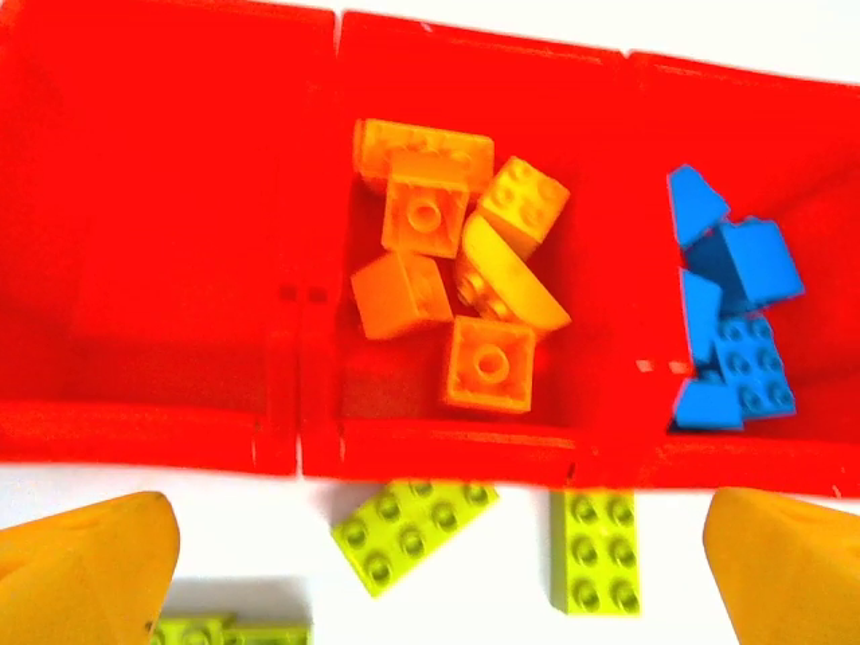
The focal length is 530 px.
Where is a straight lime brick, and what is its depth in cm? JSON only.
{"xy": [595, 567], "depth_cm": 21.3}
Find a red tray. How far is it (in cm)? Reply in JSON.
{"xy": [190, 222], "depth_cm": 25.3}
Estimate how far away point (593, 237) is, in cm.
22.5
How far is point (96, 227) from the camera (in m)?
0.24
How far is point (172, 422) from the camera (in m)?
0.18
